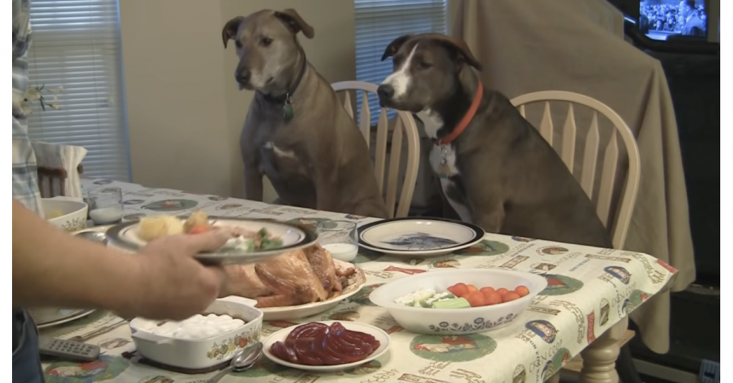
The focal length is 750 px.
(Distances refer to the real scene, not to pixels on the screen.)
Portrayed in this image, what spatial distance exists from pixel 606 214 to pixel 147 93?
174 cm

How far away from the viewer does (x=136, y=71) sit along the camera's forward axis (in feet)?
9.43

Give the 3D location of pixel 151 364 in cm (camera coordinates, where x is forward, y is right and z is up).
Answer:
(109, -31, -25)

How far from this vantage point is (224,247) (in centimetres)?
88

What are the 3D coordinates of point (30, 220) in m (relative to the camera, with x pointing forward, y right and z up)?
(0.73, -0.32, -0.03)

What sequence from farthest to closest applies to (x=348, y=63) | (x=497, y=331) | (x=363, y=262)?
(x=348, y=63)
(x=363, y=262)
(x=497, y=331)

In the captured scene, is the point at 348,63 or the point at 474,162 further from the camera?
the point at 348,63

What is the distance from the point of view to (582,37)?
2832 millimetres

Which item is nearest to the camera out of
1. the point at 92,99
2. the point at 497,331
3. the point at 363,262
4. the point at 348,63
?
the point at 497,331

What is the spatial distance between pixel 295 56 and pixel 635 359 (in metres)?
1.78

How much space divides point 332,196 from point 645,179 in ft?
3.59

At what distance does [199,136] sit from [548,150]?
140cm

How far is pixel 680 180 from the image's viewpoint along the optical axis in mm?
2674

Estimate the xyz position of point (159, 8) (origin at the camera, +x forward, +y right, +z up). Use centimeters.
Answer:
(285, -78, 69)

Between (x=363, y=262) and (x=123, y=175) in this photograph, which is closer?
(x=363, y=262)

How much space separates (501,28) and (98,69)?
1571mm

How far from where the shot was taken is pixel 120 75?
2.91 metres

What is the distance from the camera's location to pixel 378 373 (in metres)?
1.03

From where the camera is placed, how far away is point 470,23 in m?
3.02

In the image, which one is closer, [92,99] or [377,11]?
[92,99]

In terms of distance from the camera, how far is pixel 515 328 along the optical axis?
117 centimetres

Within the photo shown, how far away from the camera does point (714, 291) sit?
10.2 feet

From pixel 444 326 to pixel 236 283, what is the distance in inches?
15.0
